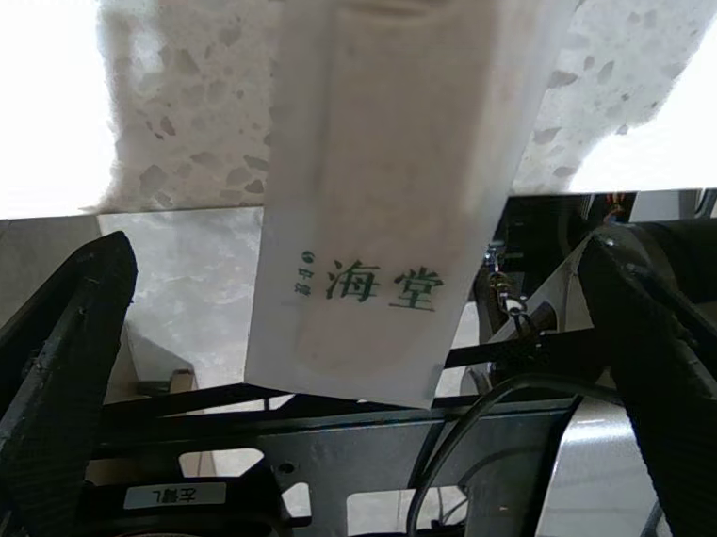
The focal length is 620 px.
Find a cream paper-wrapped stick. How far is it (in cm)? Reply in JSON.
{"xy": [424, 23], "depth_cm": 8.5}
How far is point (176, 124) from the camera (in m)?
0.092
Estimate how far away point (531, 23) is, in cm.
8.5
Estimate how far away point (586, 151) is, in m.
0.096
